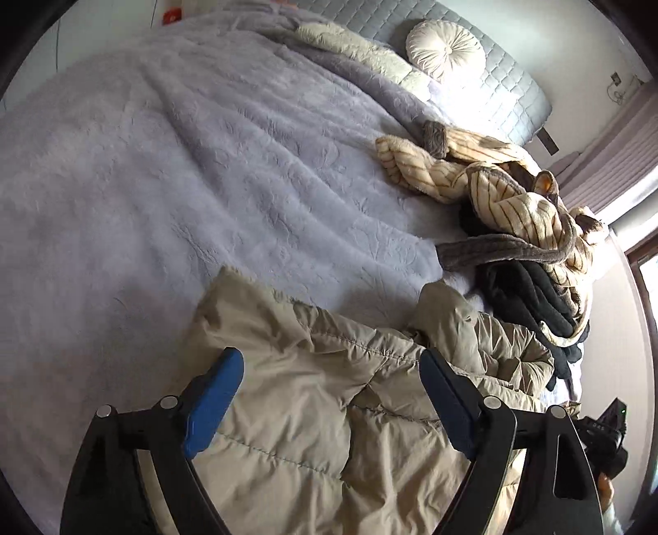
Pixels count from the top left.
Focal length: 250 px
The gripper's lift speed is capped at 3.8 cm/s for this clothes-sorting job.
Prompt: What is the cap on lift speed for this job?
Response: 3.8 cm/s

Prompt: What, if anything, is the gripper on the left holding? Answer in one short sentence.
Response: The left gripper isn't holding anything between its jaws.

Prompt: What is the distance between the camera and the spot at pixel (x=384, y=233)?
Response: 30.1 cm

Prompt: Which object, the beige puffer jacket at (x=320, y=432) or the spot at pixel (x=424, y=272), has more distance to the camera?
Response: the spot at pixel (x=424, y=272)

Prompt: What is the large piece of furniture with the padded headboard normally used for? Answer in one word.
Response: Sleeping

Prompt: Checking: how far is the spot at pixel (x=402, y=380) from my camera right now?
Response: 16.0 cm

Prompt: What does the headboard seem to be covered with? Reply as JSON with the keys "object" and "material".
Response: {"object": "headboard", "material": "quilted fabric or leather-like upholstery"}

